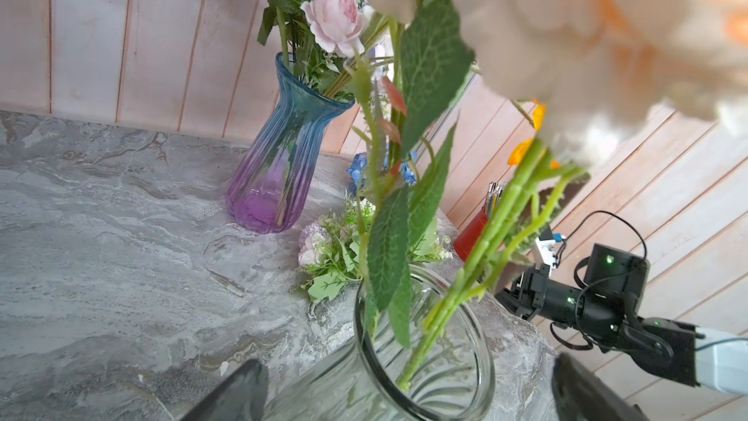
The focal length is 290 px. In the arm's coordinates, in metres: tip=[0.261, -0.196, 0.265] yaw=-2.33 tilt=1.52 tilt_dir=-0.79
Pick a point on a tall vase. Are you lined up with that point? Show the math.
Tall vase: at (272, 177)
Where the gripper would land if lowered vertically: (409, 367)
Gap right in the picture ~ -0.115 m
Gap up in the picture ~ 0.289 m
Picture right, in the arm's axes = (cos(yaw), sin(yaw)) = (cos(-2.33), sin(-2.33)) = (-0.688, -0.725)
Picture up, in the arm's axes = (-sin(yaw), cos(yaw)) = (0.725, -0.688)
Move = gap right * picture right + gap up * picture up = -0.115 * (-0.688, -0.725) + 0.289 * (0.725, -0.688) = (0.289, -0.115) m
Target = tip + move = (0.261, -0.196) + (0.289, -0.115) = (0.550, -0.311) m
Distance to move = sqrt(0.289**2 + (-0.115)**2) = 0.311 m
Lined up (within 0.02 m)? 0.311 >= 0.02, so no
